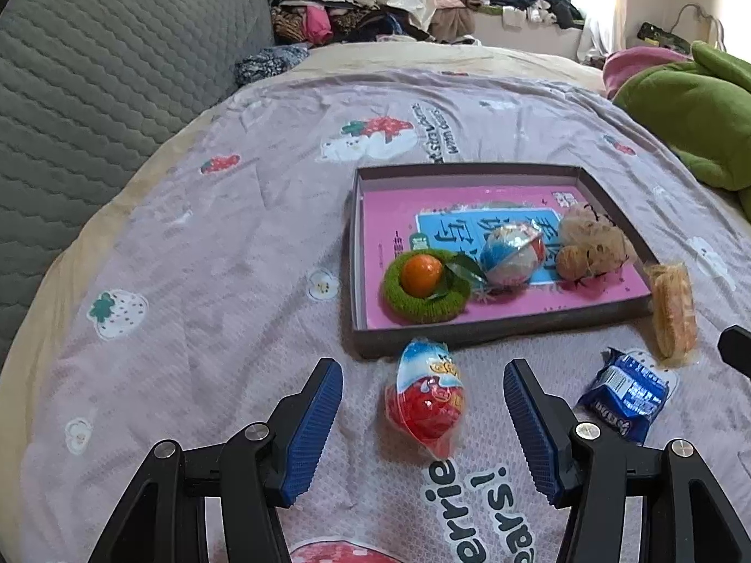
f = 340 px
Q: If I drag the small orange at 420,274 straight away from the blue snack packet at 626,395, which way does it move in the image, right or left?
A: left
Q: Scrolling through this picture from its lower end, which of the blue snack packet at 626,395 or the small orange at 420,274 do you come across first?
A: the blue snack packet
Q: To correct an aim that landed on the small orange at 420,274 when the blue snack packet at 626,395 was the target, which way in the image should it move, left or right?
A: right
